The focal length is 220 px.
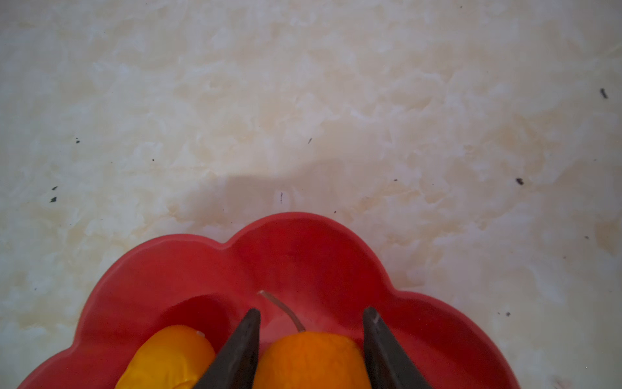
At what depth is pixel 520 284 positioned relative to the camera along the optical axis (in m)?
0.145

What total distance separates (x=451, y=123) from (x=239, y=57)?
0.185 m

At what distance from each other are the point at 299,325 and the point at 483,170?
167mm

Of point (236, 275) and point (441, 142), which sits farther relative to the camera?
point (441, 142)

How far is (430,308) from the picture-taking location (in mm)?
102

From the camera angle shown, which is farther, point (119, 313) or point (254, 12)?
point (254, 12)

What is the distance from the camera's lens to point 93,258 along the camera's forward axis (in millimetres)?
169

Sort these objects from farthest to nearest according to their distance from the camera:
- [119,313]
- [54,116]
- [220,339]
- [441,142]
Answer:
[54,116]
[441,142]
[220,339]
[119,313]

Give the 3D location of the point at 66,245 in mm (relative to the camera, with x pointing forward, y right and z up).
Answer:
(173, -194, -38)

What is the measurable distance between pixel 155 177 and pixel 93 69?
0.126m

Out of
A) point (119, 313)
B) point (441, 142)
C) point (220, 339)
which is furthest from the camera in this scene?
point (441, 142)

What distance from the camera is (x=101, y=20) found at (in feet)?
0.707

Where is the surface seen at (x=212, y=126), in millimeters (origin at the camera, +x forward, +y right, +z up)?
(184, -82, 53)

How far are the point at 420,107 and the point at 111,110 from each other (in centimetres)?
26.5

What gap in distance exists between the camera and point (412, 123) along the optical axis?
0.564 ft

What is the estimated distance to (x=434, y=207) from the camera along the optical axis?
15.8 centimetres

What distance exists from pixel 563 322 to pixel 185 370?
226 millimetres

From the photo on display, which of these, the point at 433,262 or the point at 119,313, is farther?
the point at 433,262

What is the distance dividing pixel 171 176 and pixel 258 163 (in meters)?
0.071

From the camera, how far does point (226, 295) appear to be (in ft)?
0.453

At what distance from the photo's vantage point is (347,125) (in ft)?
0.576

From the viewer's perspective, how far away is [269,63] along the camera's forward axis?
0.630 feet

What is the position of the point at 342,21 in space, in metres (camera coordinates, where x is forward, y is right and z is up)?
(0.195, 0.028, 0.144)
